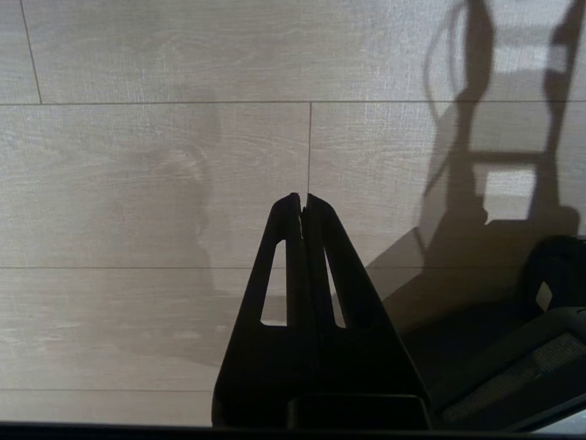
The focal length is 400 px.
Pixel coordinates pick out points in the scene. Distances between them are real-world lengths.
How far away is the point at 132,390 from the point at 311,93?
1.528ft

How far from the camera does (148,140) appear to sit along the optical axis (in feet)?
1.398

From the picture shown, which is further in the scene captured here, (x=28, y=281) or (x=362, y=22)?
(x=28, y=281)

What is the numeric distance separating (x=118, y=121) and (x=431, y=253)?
0.391 meters

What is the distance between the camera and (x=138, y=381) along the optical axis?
1.775ft

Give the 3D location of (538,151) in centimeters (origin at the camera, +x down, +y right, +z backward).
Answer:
(-7.5, 26.7, -45.1)

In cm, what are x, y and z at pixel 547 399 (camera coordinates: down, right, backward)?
(12.1, 17.1, -27.6)

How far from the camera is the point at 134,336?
0.515m

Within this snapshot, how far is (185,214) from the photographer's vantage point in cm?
45.8

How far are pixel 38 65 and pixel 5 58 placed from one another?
0.109 ft

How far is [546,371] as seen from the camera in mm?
291

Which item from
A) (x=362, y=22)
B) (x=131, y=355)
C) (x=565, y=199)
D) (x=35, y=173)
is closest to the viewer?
(x=362, y=22)

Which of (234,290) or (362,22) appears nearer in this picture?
(362,22)

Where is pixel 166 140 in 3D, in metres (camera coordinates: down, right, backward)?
(-0.087, -0.138, -0.427)

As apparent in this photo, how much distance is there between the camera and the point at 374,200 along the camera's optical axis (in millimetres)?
463

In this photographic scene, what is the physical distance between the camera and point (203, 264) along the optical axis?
48.2cm

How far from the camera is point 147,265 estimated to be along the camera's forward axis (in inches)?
18.88

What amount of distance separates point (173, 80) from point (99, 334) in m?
0.344

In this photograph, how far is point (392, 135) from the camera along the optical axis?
43.7cm

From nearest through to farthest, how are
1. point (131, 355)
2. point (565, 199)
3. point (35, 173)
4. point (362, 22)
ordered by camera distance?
point (362, 22) → point (35, 173) → point (565, 199) → point (131, 355)

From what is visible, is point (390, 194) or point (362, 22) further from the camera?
point (390, 194)

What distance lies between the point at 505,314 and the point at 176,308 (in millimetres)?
416

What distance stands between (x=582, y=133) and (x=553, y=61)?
8.7 cm
